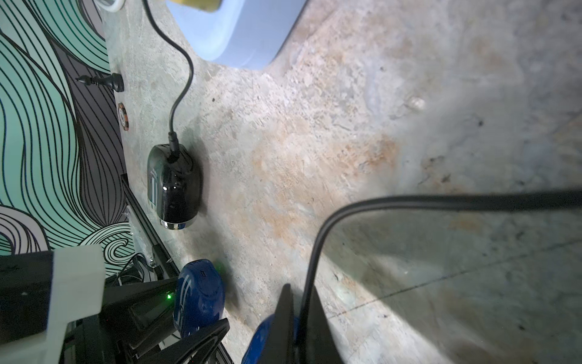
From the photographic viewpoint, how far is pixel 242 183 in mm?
140

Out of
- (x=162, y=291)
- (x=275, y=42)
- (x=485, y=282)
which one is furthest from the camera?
(x=162, y=291)

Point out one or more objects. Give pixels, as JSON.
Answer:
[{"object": "black cable", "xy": [441, 199]}]

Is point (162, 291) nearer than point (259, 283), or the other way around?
point (259, 283)

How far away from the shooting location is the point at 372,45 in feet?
0.234

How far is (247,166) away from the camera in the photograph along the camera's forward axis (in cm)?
13.2

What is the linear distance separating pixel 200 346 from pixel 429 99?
226mm

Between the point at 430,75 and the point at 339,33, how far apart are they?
36 millimetres

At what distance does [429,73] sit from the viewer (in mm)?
63

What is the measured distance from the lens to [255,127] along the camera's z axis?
0.119 m

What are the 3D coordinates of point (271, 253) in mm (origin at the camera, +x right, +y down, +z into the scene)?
(-16, 45, 135)

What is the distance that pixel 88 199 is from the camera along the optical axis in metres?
0.416

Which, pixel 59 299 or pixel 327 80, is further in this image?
pixel 59 299

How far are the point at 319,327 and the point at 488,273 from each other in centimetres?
5.6

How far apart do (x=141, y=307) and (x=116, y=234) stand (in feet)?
1.367

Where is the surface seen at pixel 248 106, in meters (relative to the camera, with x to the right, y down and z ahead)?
(-0.028, -0.040, 0.120)

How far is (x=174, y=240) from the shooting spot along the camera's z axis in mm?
273

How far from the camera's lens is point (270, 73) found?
10.3cm
